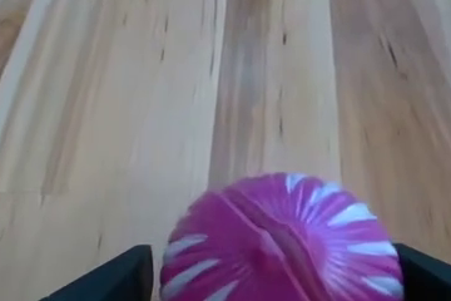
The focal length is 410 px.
### Tell me the distance between the camera and the magenta white-striped ball.
80 mm.

